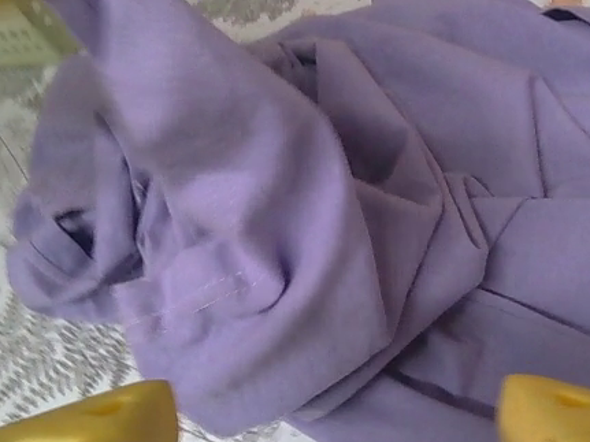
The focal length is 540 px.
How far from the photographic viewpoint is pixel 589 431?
68 millimetres

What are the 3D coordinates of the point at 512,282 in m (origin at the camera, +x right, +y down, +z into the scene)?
(0.092, 0.026, 0.221)

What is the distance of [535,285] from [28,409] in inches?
10.34

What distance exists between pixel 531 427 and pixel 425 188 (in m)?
0.157

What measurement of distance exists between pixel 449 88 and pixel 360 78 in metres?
0.047

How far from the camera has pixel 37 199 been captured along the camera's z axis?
0.336m

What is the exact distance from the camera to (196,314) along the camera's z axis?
0.594 ft

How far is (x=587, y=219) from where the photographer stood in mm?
210

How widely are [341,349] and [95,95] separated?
0.243m

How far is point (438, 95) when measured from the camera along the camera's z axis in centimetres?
27.3

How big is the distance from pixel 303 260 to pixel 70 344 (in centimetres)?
19.9

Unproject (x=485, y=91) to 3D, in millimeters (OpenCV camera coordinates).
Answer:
(94, -64, 255)

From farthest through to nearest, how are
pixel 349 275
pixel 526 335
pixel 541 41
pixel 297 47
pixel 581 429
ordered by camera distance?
pixel 297 47 > pixel 541 41 > pixel 526 335 > pixel 349 275 > pixel 581 429

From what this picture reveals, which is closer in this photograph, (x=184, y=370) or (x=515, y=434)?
(x=515, y=434)

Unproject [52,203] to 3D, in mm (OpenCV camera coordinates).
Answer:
(-143, -11, 326)

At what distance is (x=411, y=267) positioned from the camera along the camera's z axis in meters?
0.210

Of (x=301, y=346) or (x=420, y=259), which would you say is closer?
(x=301, y=346)

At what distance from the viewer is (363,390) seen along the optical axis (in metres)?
0.216

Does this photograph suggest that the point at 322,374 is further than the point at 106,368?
No

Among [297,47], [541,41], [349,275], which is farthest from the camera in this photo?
[297,47]

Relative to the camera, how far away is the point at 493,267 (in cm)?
22.6

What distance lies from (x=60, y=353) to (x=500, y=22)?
0.299 meters

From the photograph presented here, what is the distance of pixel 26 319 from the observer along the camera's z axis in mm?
332
